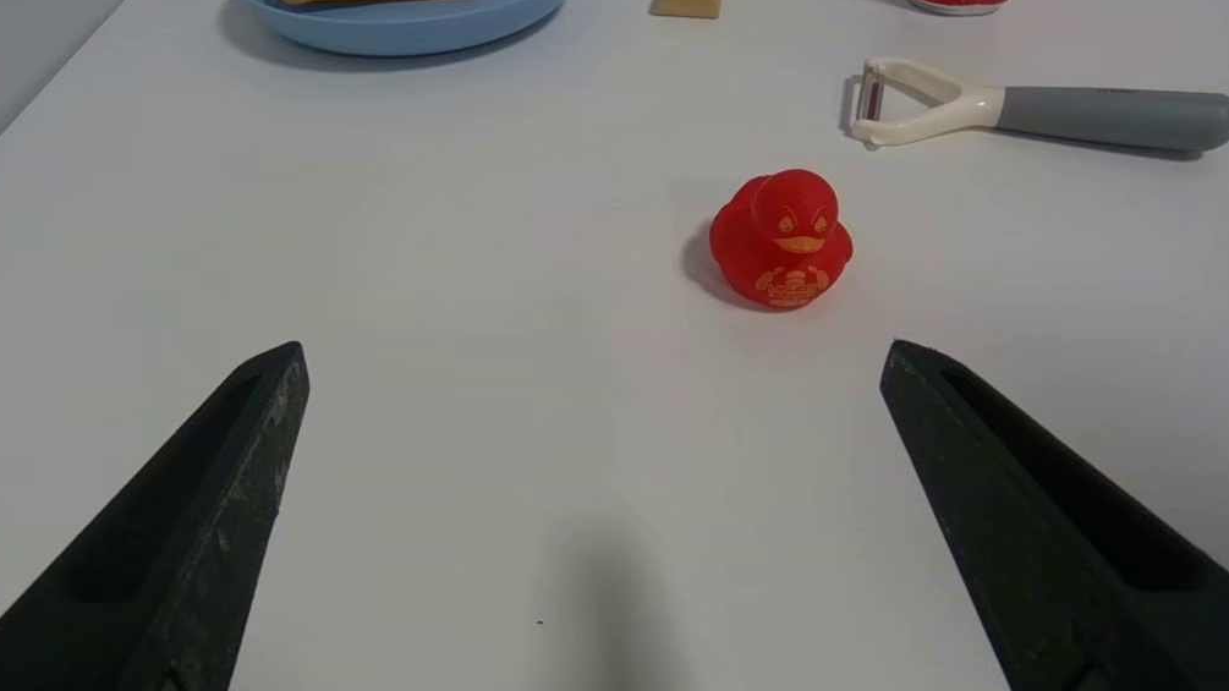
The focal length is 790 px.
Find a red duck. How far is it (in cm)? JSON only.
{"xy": [780, 241], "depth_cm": 23.8}
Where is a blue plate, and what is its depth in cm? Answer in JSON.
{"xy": [416, 31], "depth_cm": 38.0}
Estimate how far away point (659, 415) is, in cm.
22.8
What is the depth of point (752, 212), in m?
0.245
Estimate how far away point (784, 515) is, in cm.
20.3
